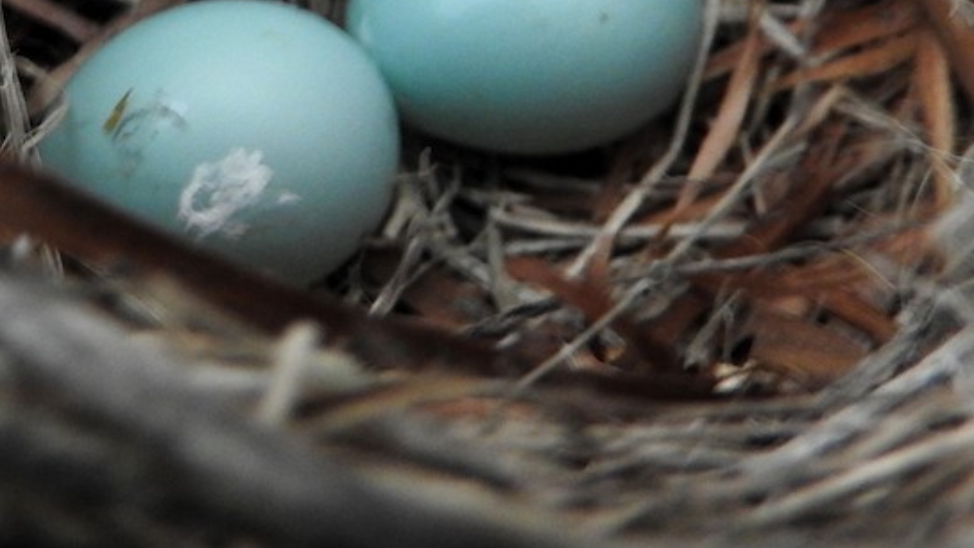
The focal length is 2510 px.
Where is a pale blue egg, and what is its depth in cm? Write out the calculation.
Position in the image: (239, 135)
Edges: (67, 92), (396, 169)
Apparent span = √((396 - 67)² + (169 - 92)²) = 338 px
Real span ≈ 2.0 cm
Depth = focal length · real span / apparent span = 2510 · 2.0 / 338 = 14.9 cm
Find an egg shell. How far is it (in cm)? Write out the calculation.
Position in the image: (532, 18)
Edges: (348, 22), (700, 9)
Apparent span = √((700 - 348)² + (22 - 9)²) = 352 px
Real span ≈ 2.1 cm
Depth = focal length · real span / apparent span = 2510 · 2.1 / 352 = 15.0 cm
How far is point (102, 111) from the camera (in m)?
0.146
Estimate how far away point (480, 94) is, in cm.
14.9
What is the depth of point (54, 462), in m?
0.095
